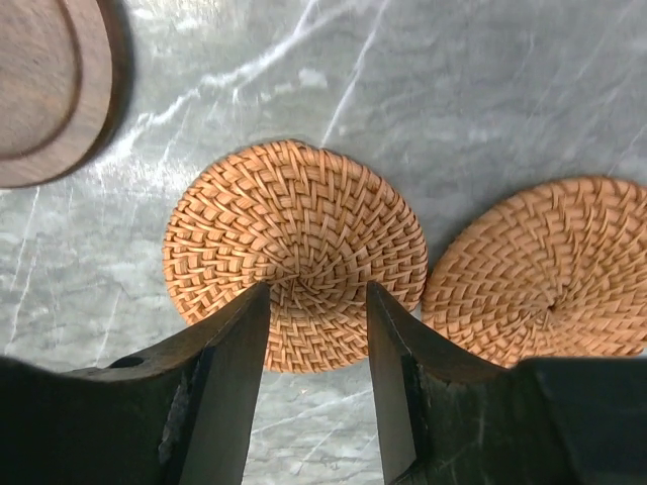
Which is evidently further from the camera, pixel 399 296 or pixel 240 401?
pixel 399 296

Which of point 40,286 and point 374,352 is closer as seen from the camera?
point 374,352

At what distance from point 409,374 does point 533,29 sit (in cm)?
11.2

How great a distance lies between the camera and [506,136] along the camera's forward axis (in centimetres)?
13.5

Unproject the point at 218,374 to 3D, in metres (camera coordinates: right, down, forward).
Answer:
(-0.024, 0.028, 0.083)

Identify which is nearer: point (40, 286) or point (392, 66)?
point (392, 66)

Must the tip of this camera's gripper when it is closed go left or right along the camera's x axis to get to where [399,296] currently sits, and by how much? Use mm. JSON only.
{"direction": "right", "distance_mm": 32}

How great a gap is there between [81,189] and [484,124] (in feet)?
0.459

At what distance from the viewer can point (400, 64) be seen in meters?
0.123

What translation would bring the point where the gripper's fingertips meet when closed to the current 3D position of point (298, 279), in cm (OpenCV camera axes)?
(-0.7, -0.4, 0.0)

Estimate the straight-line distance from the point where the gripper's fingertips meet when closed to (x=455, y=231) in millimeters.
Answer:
57

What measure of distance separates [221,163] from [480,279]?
10.5 cm

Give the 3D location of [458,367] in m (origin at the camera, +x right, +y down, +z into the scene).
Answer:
(0.023, 0.023, 0.071)

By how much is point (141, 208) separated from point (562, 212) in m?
0.151

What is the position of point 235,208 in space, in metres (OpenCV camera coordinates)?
(-0.033, -0.011, 0.138)

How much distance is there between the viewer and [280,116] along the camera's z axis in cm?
12.9

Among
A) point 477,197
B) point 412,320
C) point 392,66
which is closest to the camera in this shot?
point 412,320

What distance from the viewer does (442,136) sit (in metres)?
0.134

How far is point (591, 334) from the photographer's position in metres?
0.168

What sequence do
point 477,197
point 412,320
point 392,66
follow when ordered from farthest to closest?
1. point 477,197
2. point 392,66
3. point 412,320

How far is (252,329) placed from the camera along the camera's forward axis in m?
0.117

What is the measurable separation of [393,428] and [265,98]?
0.101 metres

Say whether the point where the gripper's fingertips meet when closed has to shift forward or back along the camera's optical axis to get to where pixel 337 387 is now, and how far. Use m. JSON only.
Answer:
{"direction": "forward", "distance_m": 0.036}

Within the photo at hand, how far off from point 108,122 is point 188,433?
9.9cm

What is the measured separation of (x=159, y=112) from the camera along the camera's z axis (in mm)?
126

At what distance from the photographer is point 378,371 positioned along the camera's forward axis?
0.107 meters

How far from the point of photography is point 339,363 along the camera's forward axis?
168 millimetres
